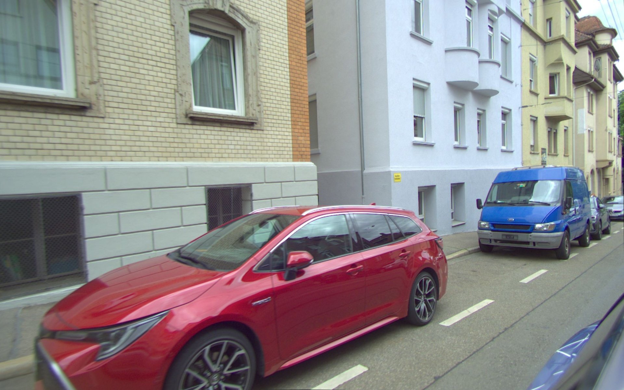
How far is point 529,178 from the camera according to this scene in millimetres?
8833

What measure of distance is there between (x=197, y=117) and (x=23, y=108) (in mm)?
2249

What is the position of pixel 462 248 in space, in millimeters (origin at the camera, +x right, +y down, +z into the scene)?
(4197, 1497, 8745)

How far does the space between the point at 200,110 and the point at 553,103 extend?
21.5 metres

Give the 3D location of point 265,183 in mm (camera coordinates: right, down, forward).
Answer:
(-839, -156, 6353)

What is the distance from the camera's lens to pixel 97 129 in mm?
4603

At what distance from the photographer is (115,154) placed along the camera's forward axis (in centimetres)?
476

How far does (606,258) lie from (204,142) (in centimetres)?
944

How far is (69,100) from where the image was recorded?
431cm

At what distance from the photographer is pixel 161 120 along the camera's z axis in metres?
5.18

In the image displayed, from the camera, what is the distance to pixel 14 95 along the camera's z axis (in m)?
3.96

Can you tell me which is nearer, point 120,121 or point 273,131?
point 120,121

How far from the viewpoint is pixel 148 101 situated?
199 inches

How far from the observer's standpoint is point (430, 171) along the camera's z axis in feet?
34.0

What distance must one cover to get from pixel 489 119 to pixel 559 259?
25.2 ft

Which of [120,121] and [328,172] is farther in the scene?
[328,172]

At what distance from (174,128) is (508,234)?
7.97 m

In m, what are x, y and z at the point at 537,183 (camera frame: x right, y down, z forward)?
(6.68, -0.21, 9.41)

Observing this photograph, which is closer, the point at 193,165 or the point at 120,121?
the point at 120,121

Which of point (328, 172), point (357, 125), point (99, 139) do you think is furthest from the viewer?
point (328, 172)

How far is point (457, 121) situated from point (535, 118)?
9.10 meters

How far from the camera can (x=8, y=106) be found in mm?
3986

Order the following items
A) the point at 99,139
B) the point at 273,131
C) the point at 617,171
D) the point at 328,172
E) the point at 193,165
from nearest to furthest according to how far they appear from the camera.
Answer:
the point at 99,139, the point at 193,165, the point at 273,131, the point at 328,172, the point at 617,171
